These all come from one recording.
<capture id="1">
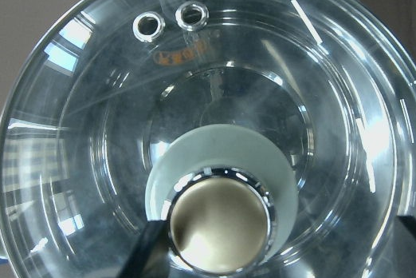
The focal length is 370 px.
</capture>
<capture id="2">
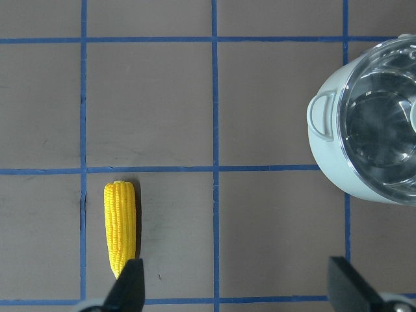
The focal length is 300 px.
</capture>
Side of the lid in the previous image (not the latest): left.
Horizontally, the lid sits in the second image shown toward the right.
